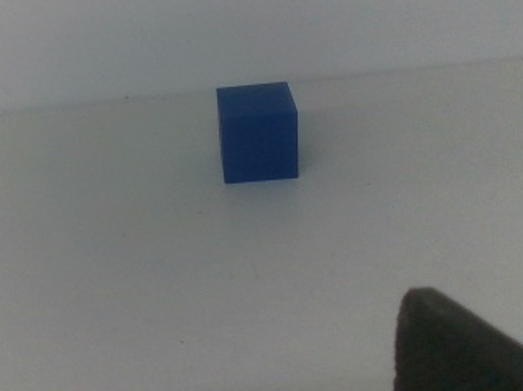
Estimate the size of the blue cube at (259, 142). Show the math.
Real size ≈ 6.6 cm
Endpoints: (254, 86), (263, 179)
Apparent size = √((263 − 254)² + (179 − 86)²) = 93 px
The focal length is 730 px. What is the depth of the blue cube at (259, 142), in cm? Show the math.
Distance from the camera = focal length × real size ÷ apparent size = 730 × 6.6 ÷ 93 = 51.8 cm
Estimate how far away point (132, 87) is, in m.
0.654
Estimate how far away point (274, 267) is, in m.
0.431
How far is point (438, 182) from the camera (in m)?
0.485
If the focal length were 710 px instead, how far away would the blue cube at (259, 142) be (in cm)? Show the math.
Distance from the camera = focal length × real size ÷ apparent size = 710 × 6.6 ÷ 93 = 50.4 cm
